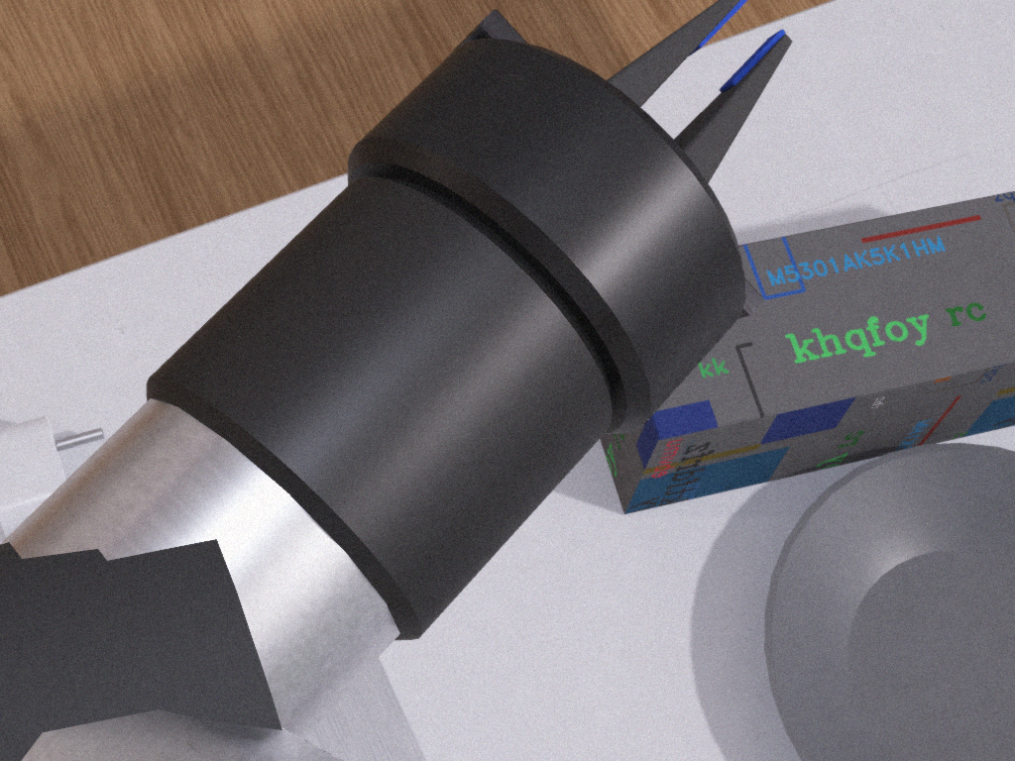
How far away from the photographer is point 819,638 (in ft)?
2.098

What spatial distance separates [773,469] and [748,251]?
0.087 m

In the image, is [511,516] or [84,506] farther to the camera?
[511,516]

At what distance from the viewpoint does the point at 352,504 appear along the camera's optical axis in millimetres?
312

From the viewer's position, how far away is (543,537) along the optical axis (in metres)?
0.656

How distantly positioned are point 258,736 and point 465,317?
0.087 metres

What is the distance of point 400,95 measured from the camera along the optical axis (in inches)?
67.42

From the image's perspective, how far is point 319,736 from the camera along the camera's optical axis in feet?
2.015

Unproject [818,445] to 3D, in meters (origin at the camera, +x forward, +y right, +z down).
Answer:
(0.651, 0.117, 0.024)

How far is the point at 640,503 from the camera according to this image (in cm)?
65.6

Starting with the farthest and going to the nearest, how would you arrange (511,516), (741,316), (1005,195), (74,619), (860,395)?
(1005,195)
(860,395)
(741,316)
(511,516)
(74,619)

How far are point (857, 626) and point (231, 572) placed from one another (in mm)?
392

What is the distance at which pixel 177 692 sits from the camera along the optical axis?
289 mm

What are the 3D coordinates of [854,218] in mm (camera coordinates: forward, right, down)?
(733, 148, -69)

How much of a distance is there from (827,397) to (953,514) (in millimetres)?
93

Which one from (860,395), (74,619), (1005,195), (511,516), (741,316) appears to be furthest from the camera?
(1005,195)

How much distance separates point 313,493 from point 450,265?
0.051 meters

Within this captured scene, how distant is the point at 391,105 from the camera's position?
5.598 ft

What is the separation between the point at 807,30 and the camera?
77.4cm

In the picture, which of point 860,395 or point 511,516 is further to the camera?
point 860,395

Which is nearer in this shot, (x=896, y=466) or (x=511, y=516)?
(x=511, y=516)

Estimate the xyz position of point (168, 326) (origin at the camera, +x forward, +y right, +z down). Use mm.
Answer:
(678, -133, -21)

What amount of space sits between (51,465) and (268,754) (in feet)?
1.201
